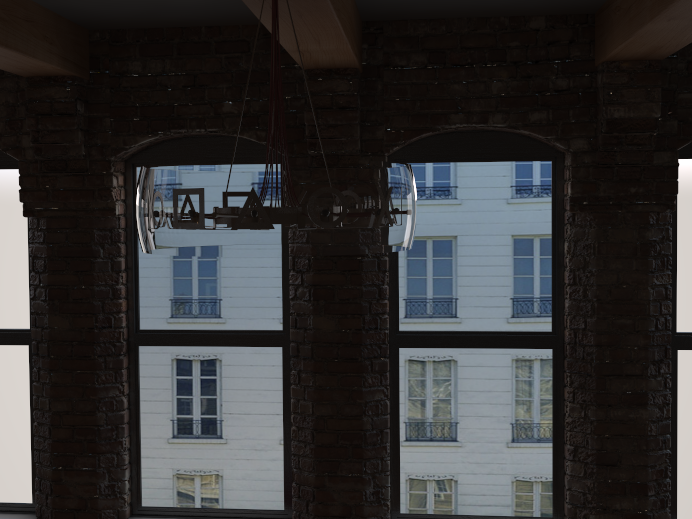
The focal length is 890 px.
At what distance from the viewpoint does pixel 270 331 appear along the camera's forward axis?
4935 millimetres

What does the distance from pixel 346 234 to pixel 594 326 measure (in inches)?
107

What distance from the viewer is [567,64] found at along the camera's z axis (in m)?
4.48

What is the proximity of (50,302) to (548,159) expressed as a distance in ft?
9.24

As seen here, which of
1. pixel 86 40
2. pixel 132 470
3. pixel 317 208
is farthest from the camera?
pixel 132 470

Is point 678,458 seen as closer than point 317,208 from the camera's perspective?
No

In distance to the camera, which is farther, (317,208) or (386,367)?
(386,367)

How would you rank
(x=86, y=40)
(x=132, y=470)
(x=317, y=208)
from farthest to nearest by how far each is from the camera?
(x=132, y=470) > (x=86, y=40) > (x=317, y=208)

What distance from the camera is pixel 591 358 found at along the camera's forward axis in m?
4.62

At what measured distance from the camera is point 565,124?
14.8 ft

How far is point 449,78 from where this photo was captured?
4.54 meters

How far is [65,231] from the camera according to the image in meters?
4.81

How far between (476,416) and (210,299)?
1.60 m

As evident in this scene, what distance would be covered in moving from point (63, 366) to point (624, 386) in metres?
3.00

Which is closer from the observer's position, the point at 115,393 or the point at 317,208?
the point at 317,208

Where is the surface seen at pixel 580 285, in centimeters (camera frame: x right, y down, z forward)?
(122, 13, 463)

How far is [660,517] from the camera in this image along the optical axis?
467 centimetres

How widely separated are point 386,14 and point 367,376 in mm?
1876

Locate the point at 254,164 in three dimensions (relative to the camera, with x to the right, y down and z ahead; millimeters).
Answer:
(-226, -234, 2175)

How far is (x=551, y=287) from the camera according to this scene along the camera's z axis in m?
4.80

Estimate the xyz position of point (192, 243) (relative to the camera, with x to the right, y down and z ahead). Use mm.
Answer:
(-388, -41, 2230)

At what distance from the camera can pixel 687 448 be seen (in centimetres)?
477

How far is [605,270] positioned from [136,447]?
9.00 feet
